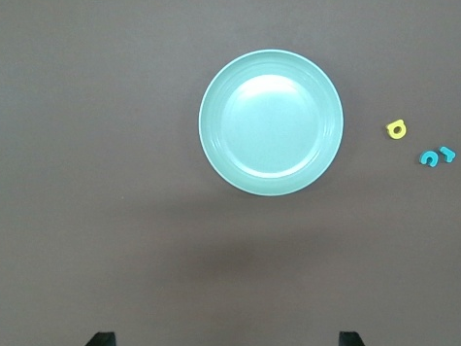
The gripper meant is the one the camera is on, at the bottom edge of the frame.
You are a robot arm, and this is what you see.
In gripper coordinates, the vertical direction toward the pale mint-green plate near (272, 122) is up.
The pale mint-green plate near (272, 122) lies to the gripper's right.
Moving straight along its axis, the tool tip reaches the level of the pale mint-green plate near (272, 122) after 382 mm.
